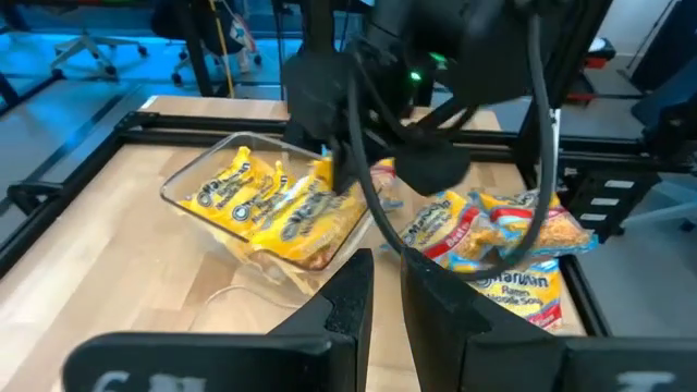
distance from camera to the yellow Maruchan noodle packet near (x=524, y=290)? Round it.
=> About 15 inches
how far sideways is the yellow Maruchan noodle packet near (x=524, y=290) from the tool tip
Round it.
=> Right 7 inches
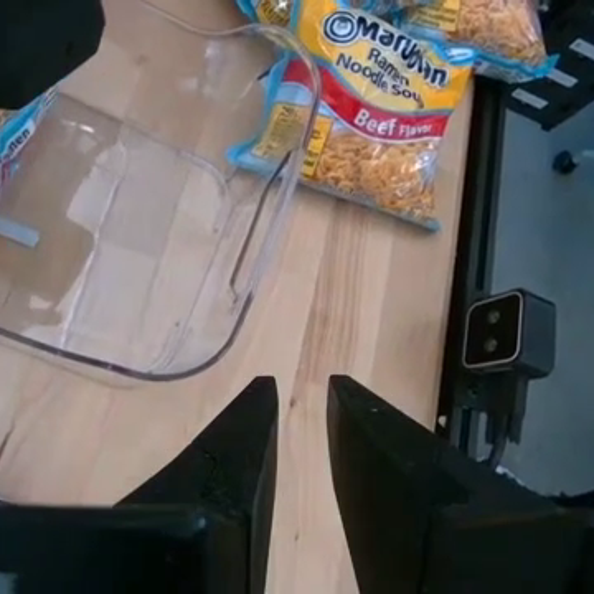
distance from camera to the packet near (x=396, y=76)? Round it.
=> About 13 inches
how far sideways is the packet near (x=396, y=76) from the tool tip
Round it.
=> Right 3 inches
